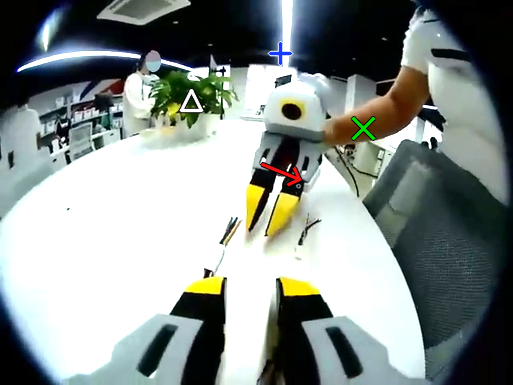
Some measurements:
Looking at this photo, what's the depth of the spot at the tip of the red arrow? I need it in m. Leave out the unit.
0.179

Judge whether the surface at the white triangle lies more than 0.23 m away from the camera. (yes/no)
yes

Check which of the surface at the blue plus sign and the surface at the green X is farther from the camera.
surface at the blue plus sign

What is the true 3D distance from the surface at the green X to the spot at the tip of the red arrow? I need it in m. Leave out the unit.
0.210

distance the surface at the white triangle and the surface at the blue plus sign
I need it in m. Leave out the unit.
4.631

